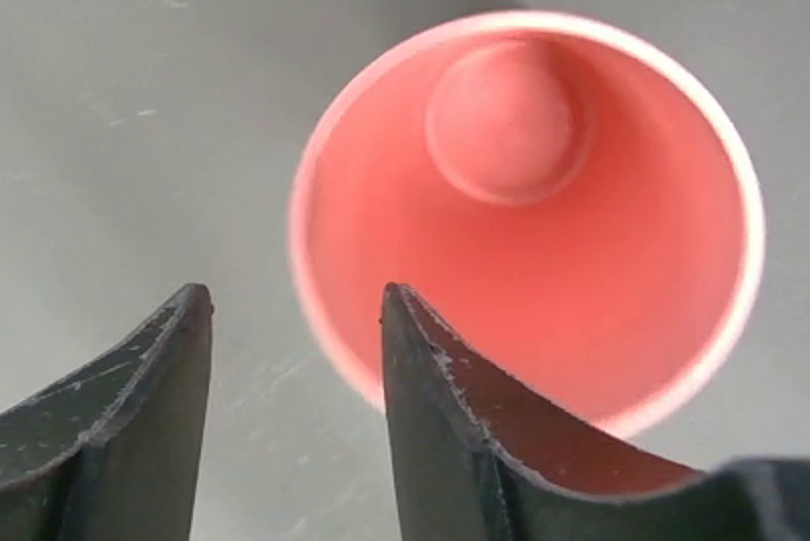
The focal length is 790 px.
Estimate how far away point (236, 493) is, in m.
0.338
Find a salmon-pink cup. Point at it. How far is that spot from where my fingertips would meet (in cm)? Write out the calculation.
Where the fingertips would meet: pixel (295, 300), depth ≈ 14.9 cm
Salmon-pink cup: pixel (523, 165), depth ≈ 26.8 cm
Forward = object depth - fingertip depth = 26.8 - 14.9 = 11.9 cm
Right of the fingertips ≈ 7.4 cm
Down from the fingertips ≈ -3.0 cm
Distance = √(forward² + right² + down²) = √(11.9² + 7.4² + (-3.0)²) = 14.3 cm
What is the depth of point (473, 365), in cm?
10.2
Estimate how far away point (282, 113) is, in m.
0.289
